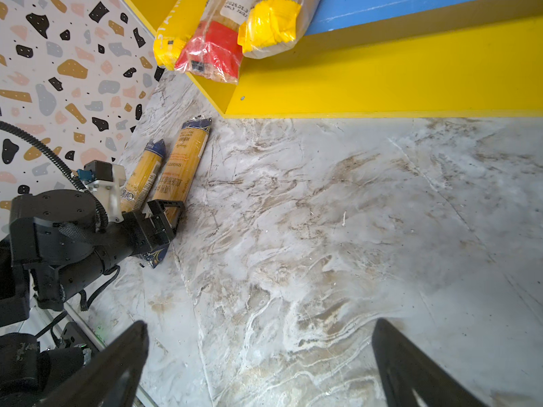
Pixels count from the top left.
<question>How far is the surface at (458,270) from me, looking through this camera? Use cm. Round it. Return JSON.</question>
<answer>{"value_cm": 24}</answer>
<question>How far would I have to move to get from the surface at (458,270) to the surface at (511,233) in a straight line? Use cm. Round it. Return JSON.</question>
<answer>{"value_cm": 6}</answer>
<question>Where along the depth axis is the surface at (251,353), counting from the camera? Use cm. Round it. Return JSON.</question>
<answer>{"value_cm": 29}</answer>
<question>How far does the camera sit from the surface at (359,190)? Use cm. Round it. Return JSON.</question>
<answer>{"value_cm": 30}</answer>
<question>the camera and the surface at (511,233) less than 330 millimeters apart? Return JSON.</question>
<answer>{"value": true}</answer>
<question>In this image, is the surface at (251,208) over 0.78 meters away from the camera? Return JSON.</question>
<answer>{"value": false}</answer>
